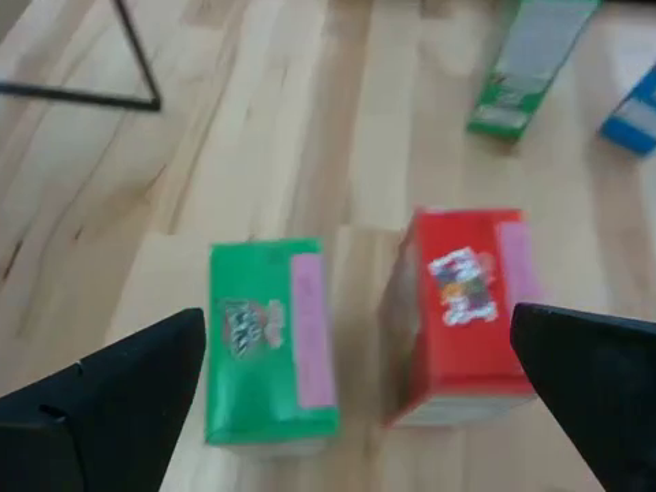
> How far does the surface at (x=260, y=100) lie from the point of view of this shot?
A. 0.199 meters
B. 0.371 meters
B
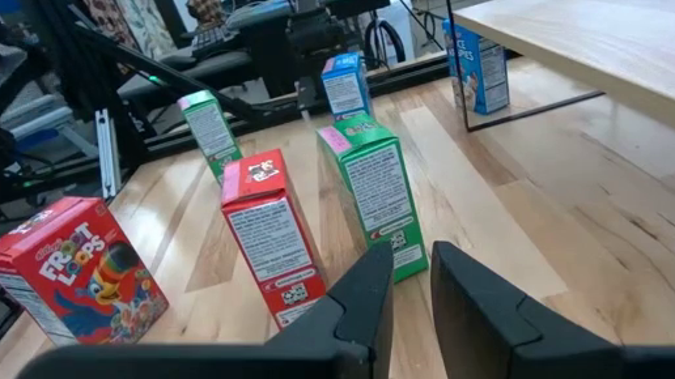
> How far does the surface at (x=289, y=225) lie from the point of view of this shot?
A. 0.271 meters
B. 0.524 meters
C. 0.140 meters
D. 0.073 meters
A
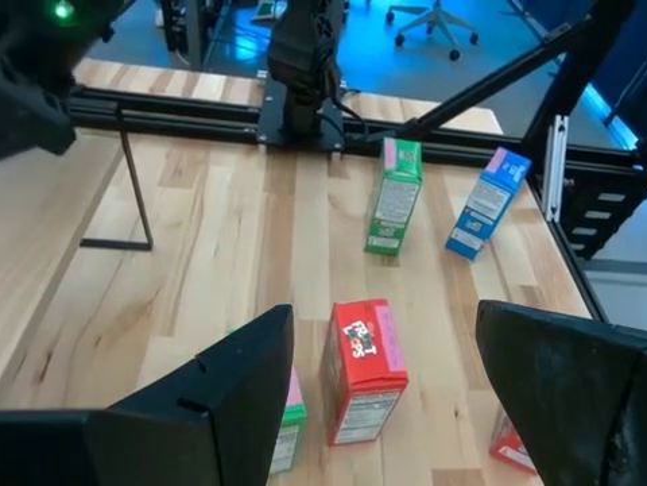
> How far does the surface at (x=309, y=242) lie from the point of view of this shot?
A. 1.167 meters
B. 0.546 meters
B
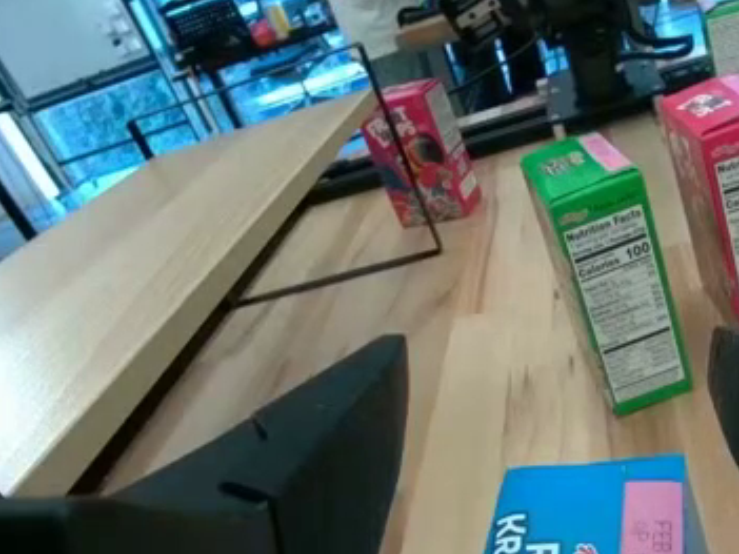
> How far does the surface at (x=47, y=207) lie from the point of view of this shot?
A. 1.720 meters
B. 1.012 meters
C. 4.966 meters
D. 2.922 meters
C
